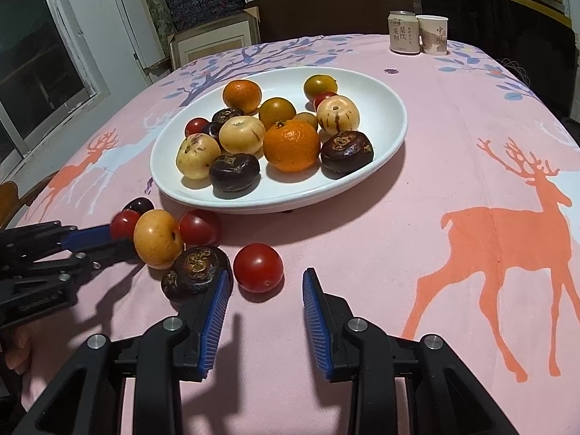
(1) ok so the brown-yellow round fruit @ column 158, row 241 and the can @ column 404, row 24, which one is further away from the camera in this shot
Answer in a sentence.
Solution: In this photo, of the brown-yellow round fruit @ column 158, row 241 and the can @ column 404, row 24, the more distant one is the can.
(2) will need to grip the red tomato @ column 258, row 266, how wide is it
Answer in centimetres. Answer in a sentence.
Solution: A gripper closing on the red tomato @ column 258, row 266 needs an opening of about 2.9 cm.
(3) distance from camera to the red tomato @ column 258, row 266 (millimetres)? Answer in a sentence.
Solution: The distance from the camera to the red tomato @ column 258, row 266 is 144 mm.
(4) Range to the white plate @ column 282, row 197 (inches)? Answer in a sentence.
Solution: Along the camera's viewing axis, the white plate @ column 282, row 197 is 6.1 in out.
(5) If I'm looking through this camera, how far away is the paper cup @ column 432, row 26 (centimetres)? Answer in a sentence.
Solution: The distance from the camera to the paper cup @ column 432, row 26 is 33.6 cm.
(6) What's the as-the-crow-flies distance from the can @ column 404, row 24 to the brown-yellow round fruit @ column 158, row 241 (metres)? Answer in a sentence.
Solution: The real-world distance between the can @ column 404, row 24 and the brown-yellow round fruit @ column 158, row 241 is approximately 0.547 m.
